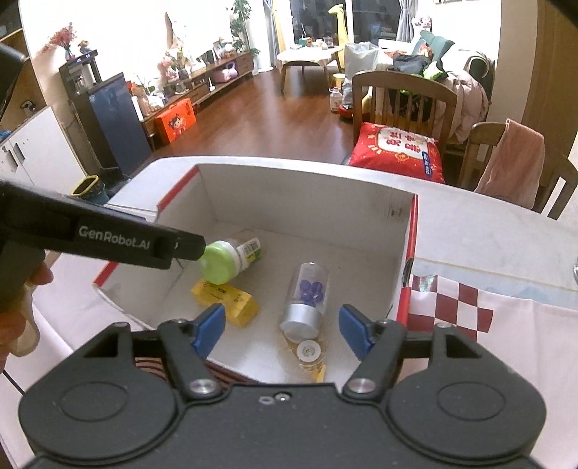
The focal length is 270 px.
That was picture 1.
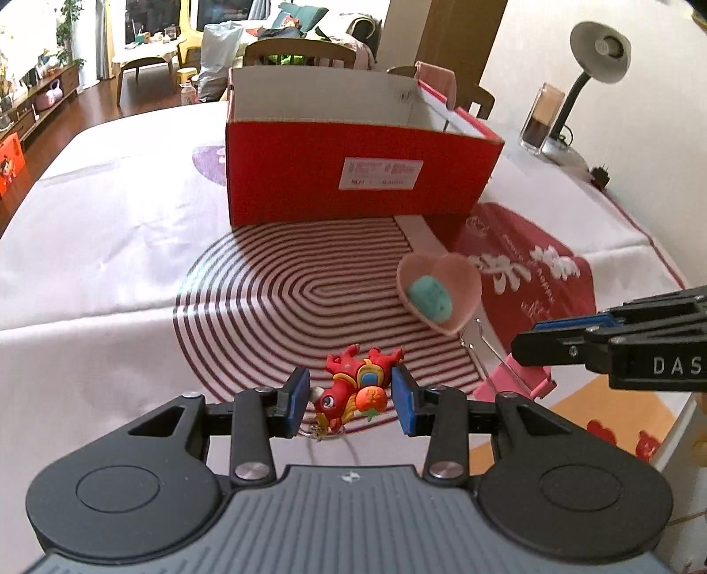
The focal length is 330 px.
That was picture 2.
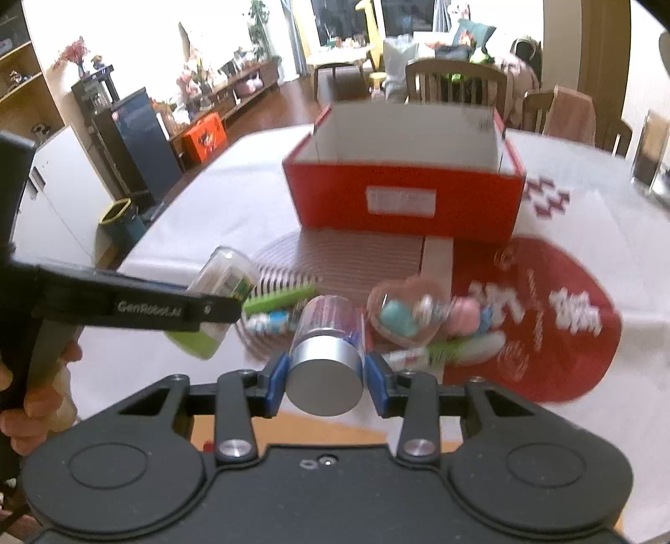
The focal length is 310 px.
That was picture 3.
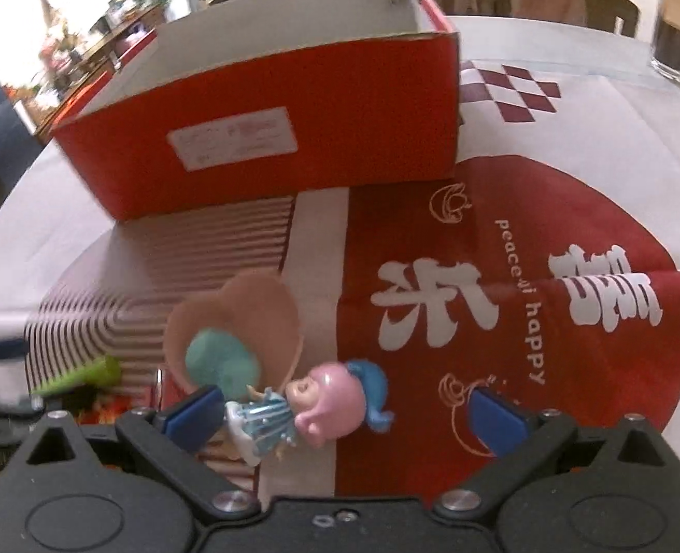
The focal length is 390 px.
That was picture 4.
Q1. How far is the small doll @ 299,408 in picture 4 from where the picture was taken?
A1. 13.7 centimeters

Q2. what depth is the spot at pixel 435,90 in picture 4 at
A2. 19.7 centimeters

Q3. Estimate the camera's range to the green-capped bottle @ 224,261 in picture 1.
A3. 28.1 centimeters

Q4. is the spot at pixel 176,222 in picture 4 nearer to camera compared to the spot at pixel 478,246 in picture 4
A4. no

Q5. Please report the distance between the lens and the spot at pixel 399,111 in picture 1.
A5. 139.5 centimeters

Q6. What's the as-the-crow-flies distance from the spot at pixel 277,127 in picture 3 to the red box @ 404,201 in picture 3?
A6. 285.3 centimeters

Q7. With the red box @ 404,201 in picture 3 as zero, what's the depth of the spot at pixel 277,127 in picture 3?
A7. 238.8 centimeters

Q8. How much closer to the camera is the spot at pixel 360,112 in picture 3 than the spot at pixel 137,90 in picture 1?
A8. 156.5 centimeters

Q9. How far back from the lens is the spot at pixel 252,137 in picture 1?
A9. 225.8 centimeters

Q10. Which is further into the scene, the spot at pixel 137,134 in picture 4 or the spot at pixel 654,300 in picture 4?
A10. the spot at pixel 137,134 in picture 4

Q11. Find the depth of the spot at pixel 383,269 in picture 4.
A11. 22.1 centimeters

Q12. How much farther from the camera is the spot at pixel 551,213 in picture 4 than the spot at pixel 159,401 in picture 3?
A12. 14.5 centimeters

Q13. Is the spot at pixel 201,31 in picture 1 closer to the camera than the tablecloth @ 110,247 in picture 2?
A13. no

